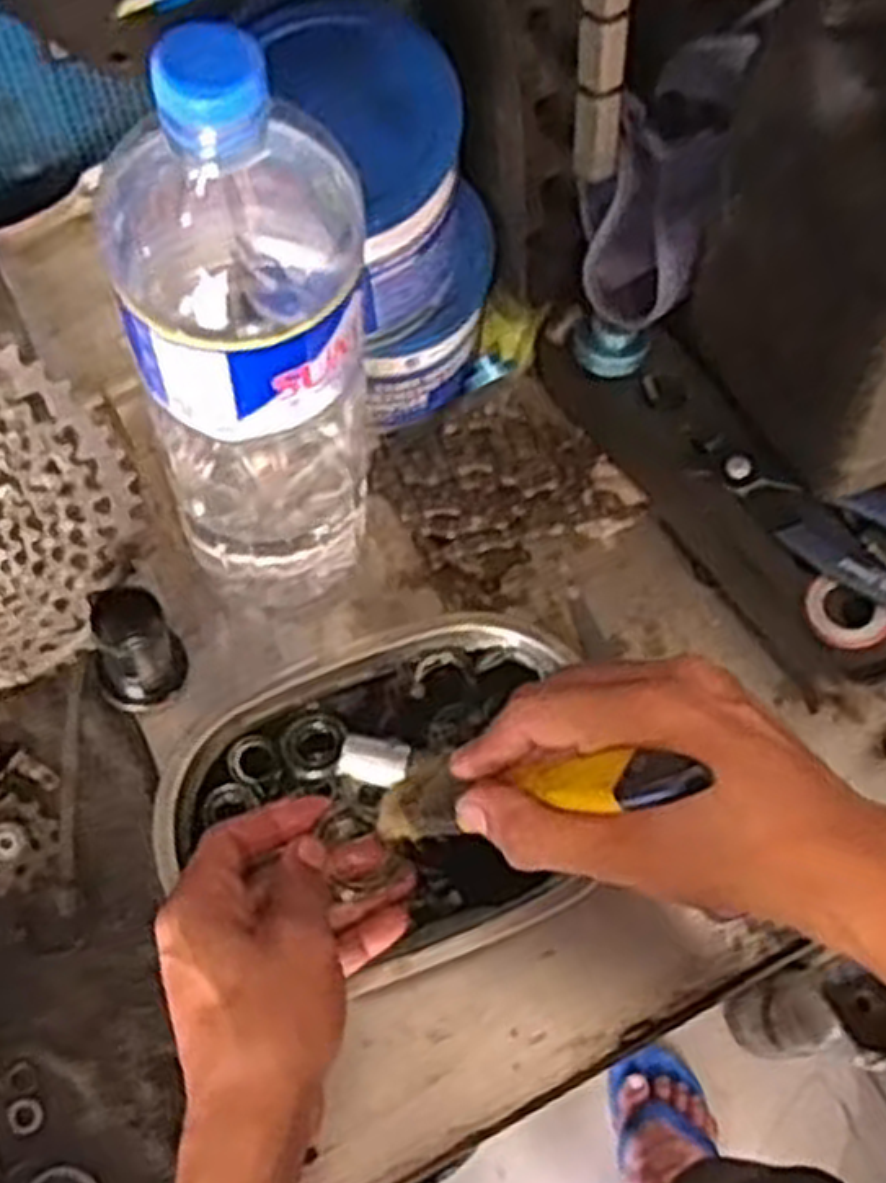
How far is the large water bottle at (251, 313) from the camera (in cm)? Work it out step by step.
Opposite edges: (171, 29), (330, 589)
Actual size ≈ 23.3 cm
Apparent size = √((330 - 171)² + (589 - 29)²) = 582 px
Focal length ≈ 1260 px
Distance = focal length × actual size / apparent size = 1260 × 23.3 / 582 = 50.4 cm
